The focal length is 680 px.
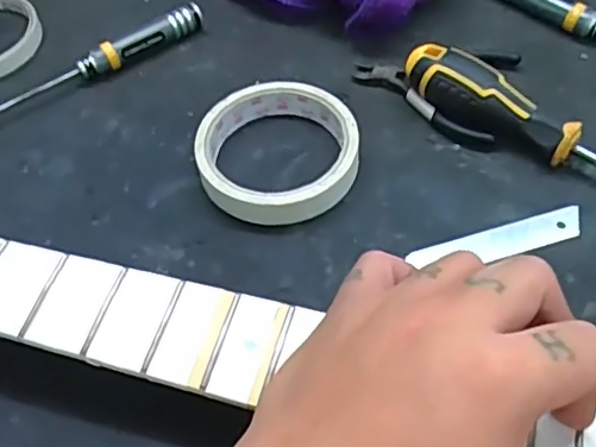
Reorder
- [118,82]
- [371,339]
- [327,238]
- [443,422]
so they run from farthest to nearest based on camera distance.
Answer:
[118,82] > [327,238] > [371,339] > [443,422]

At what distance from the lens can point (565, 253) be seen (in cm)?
35.5

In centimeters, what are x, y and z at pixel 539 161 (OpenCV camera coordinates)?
(13.8, -3.6, 38.9)

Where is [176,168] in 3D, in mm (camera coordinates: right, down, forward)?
(-71, -32, 398)

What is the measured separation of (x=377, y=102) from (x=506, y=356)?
0.23 metres

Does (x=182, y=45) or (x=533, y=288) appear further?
(x=182, y=45)

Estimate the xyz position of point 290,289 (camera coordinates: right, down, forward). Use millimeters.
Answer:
(-4, 34, 350)

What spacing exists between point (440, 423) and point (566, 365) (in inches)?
1.91

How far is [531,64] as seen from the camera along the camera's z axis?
1.424ft

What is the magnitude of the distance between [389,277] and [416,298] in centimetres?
3.5

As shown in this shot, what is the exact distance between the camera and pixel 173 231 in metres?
0.38

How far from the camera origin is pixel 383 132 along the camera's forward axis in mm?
409

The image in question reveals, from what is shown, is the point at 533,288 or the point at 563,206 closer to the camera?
the point at 533,288

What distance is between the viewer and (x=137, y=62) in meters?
0.45

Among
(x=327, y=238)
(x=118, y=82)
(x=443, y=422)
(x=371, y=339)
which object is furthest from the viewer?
(x=118, y=82)

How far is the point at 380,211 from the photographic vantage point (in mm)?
373

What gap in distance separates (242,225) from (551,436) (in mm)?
187

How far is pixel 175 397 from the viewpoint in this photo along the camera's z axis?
0.29 meters

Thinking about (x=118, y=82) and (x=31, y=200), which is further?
(x=118, y=82)

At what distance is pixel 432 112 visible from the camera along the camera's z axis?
0.41 metres

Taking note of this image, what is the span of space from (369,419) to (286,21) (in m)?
0.32

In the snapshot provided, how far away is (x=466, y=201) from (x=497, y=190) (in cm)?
1.9

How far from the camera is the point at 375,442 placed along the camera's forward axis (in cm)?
22.2
